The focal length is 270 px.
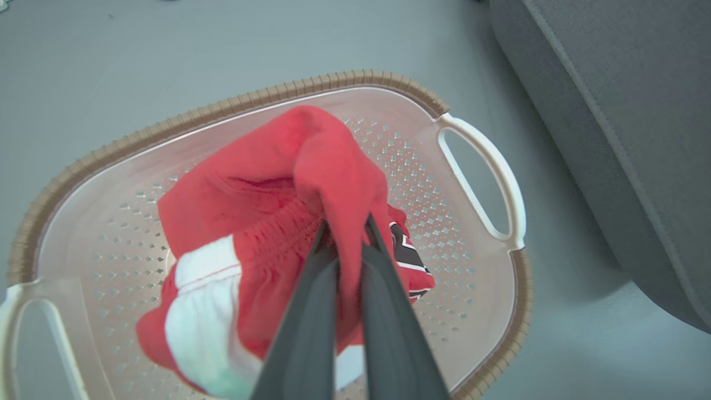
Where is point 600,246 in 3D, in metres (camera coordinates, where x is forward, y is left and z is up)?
(0.397, -0.374, -0.085)

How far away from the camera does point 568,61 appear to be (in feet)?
0.940

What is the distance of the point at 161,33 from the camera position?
0.356 meters

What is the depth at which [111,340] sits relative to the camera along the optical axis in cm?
19.1

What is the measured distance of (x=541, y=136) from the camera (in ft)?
1.369

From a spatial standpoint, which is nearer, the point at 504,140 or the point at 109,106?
the point at 109,106

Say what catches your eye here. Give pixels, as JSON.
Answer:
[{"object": "basket", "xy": [333, 77]}, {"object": "red clothing", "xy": [266, 183]}]

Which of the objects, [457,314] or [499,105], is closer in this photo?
[457,314]

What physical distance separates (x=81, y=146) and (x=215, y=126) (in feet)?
0.804

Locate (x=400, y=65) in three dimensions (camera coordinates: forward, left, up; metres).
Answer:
(0.404, -0.070, 0.188)

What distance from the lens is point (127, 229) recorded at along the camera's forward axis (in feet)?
0.676

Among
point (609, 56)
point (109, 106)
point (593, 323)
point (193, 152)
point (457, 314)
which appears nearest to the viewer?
point (193, 152)

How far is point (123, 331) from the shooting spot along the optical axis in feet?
0.670

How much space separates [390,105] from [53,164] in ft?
1.227

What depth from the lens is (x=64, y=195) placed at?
15.4 cm

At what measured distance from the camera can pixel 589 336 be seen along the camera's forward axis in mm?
366

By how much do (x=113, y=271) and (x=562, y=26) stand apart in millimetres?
484

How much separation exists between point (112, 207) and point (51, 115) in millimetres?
243
